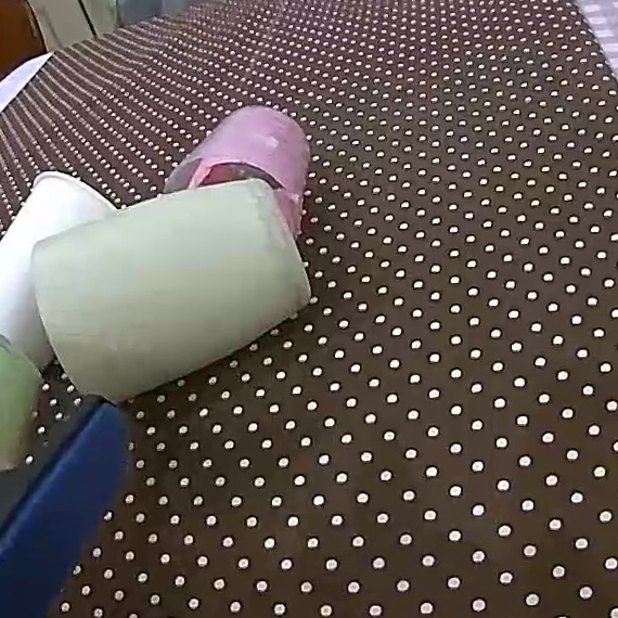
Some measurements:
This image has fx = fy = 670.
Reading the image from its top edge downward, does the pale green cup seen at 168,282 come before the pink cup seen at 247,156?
No
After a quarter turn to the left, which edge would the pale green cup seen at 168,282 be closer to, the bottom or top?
Bottom
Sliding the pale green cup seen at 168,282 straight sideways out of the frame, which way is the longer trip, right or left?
Right
